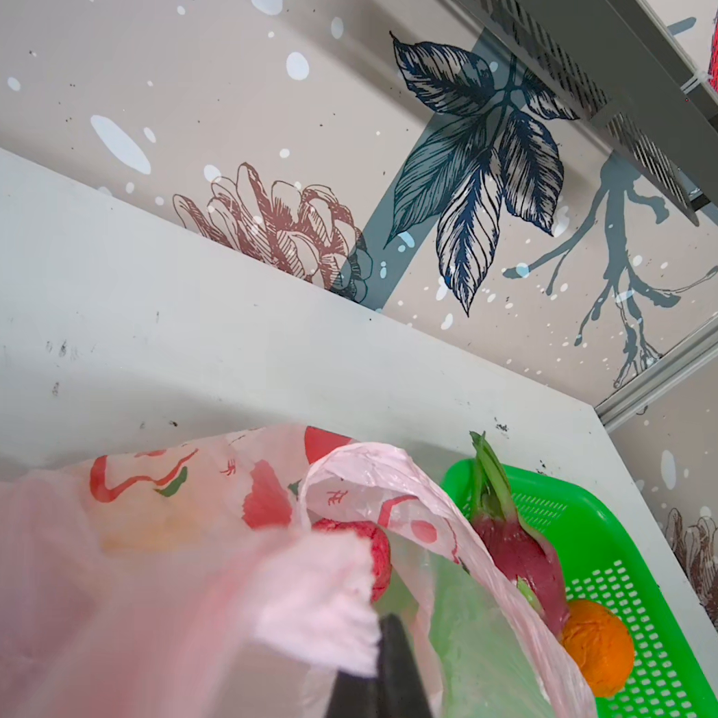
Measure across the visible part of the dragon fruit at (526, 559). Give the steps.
True span ≈ 14.0 cm
Endpoints: (472, 472), (565, 622)
Apparent span = √((565 - 472)² + (622 - 472)²) = 176 px
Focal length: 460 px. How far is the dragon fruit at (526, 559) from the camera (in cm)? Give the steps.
Distance from the camera = focal length × true span / apparent span = 460 × 14.0 / 176 = 36.6 cm
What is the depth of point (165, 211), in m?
0.54
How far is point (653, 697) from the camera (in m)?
0.42
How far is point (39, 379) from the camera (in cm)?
33.7
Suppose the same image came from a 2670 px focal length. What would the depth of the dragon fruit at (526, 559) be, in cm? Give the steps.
Distance from the camera = focal length × true span / apparent span = 2670 × 14.0 / 176 = 212.4 cm
